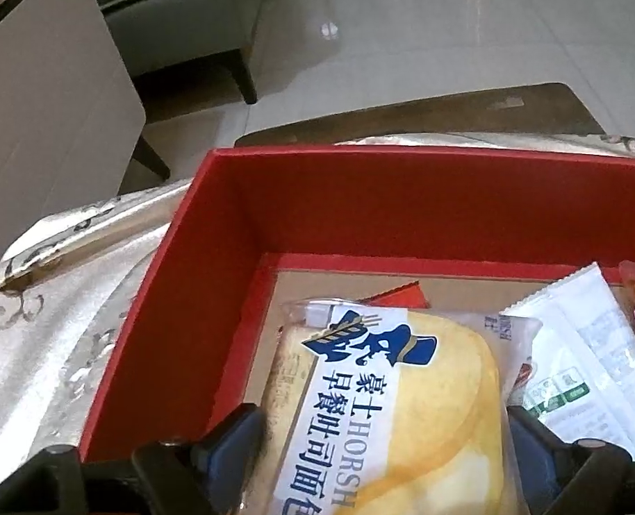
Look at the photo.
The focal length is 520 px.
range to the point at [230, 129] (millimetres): 833
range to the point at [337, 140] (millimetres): 363
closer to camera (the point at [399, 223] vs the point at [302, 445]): point at [302, 445]
